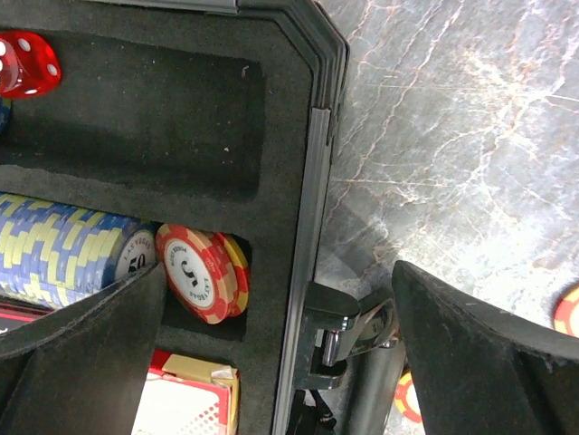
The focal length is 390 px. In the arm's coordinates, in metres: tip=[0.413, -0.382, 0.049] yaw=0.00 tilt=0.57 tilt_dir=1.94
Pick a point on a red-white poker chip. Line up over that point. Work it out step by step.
Red-white poker chip: pixel (194, 257)
Spot straight below the gripper: (278, 267)
Offset right in the picture ≈ -0.024 m
Offset up in the picture ≈ 0.012 m
Picture right, in the arm's axes = (cos(yaw), sin(yaw)) = (cos(0.00), sin(0.00)) = (1.000, 0.000)
Picture up, in the arm's axes = (-sin(yaw), cos(yaw)) = (0.000, 1.000)
Move = offset right * picture right + offset up * picture up = -0.024 * (1.000, 0.000) + 0.012 * (0.000, 1.000) = (-0.024, 0.012) m
Goal = tip + move = (0.413, -0.382) + (-0.024, 0.012) = (0.389, -0.370) m
Length of the move = sqrt((-0.024)^2 + 0.012^2) = 0.027 m
Lined up to begin with (within 0.02 m)? 0.027 >= 0.02, so no
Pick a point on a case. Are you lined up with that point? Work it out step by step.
Case: pixel (180, 133)
Spot straight below the gripper: (278, 267)
Offset right in the picture ≈ -0.035 m
Offset up in the picture ≈ 0.049 m
Picture right, in the arm's axes = (cos(yaw), sin(yaw)) = (cos(0.00), sin(0.00)) = (1.000, 0.000)
Picture up, in the arm's axes = (-sin(yaw), cos(yaw)) = (0.000, 1.000)
Move = offset right * picture right + offset up * picture up = -0.035 * (1.000, 0.000) + 0.049 * (0.000, 1.000) = (-0.035, 0.049) m
Goal = tip + move = (0.413, -0.382) + (-0.035, 0.049) = (0.378, -0.333) m
Length of the move = sqrt((-0.035)^2 + 0.049^2) = 0.060 m
Lined up (within 0.02 m)? 0.060 >= 0.02, so no
